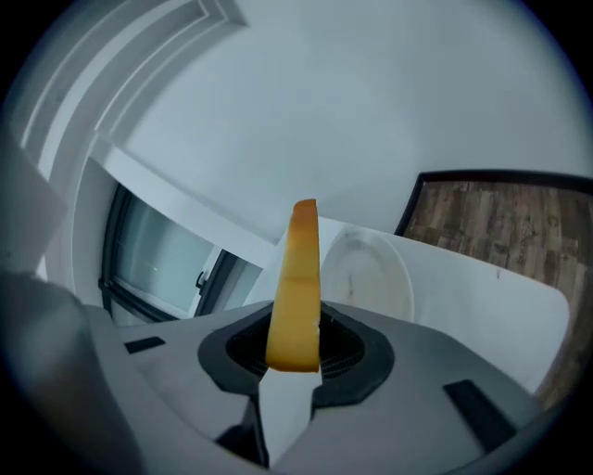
Query: Would you say the white plate seen at (375, 278) lies more than 5.9 centimeters from where the camera is? (Y/N)
Result: Y.
Query: distance from camera to the spot at pixel (171, 289)?
Result: 74.5 centimeters.
Query: Could you estimate how far the spot at pixel (284, 129) is from the camera?
Result: 49.2 centimeters.
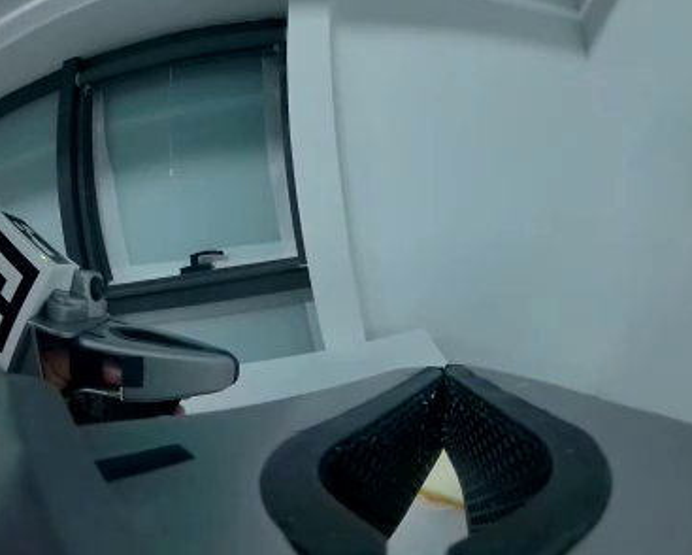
Query: Would you say the spot at pixel (208, 276) lies more than 70 centimeters from where the camera is? (Y/N)
Result: Y.
Query: distance from camera to the spot at pixel (587, 174)?
Result: 68.6 centimeters.
Query: Could you estimate how far the spot at pixel (615, 208) is from the camera?
Result: 65.3 centimeters.
